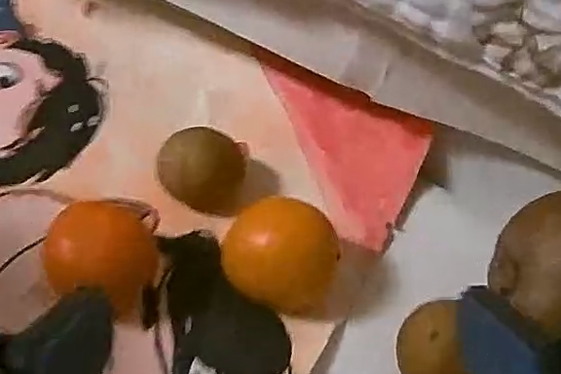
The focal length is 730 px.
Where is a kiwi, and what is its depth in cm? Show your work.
Location: (204, 167)
Edge pixels: (160, 151), (242, 184)
Size in pixels = √((242 - 160)² + (184 - 151)²) = 88 px
Physical size ≈ 2.9 cm
Distance = focal length · physical size / size in pixels = 730 · 2.9 / 88 = 24.1 cm
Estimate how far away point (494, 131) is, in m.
0.24
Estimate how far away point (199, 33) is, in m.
0.29
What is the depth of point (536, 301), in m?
0.20
